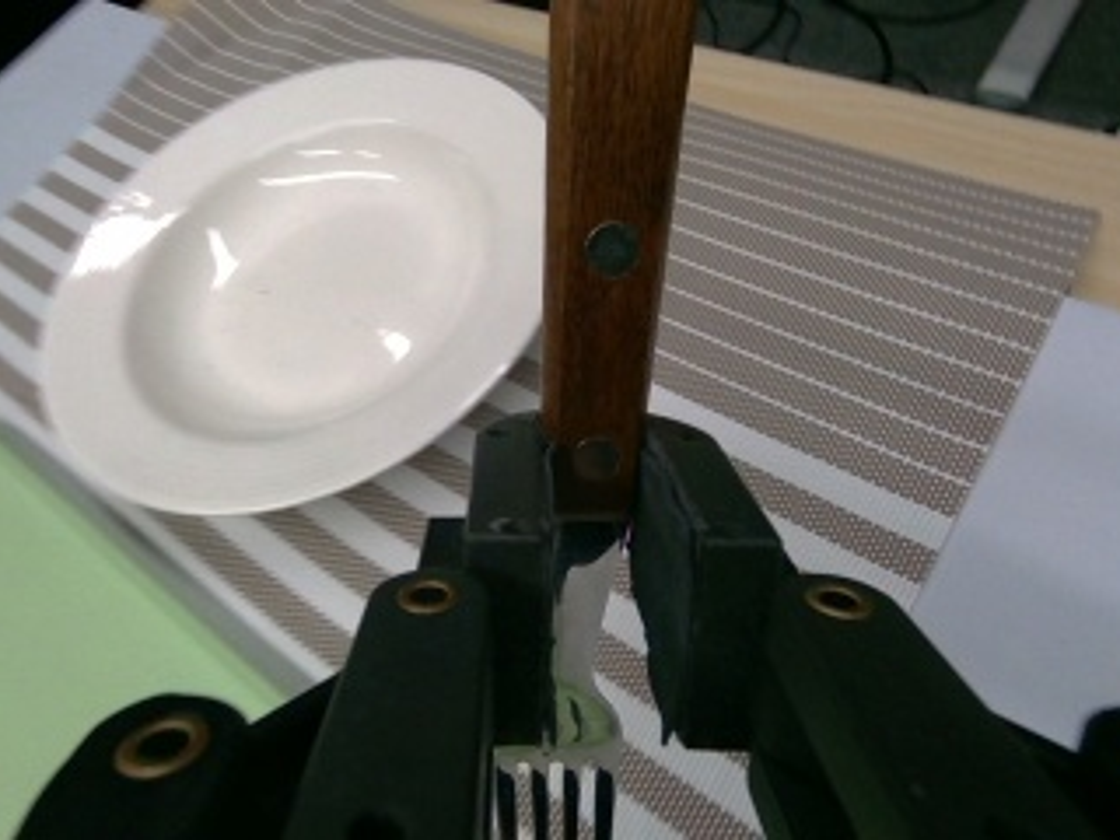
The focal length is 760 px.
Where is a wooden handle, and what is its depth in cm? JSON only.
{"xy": [621, 40], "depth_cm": 6.8}
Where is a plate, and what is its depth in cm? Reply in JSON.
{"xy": [295, 313], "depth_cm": 30.7}
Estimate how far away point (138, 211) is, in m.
0.324
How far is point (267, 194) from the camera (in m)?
0.333
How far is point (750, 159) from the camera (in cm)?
30.8
